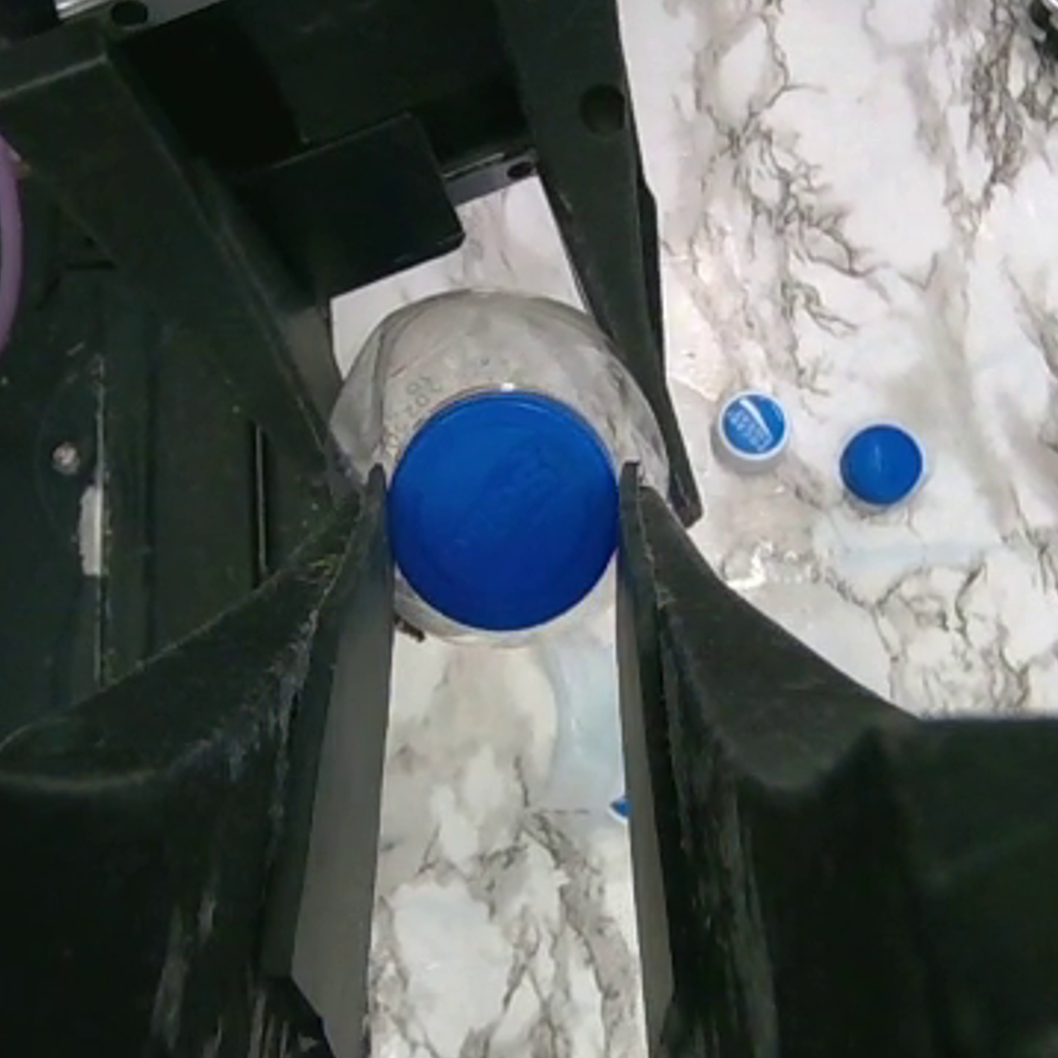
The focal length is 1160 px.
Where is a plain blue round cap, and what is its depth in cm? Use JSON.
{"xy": [505, 487], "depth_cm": 14.2}
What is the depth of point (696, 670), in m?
0.087
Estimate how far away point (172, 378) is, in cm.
48.7
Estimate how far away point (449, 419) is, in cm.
14.2
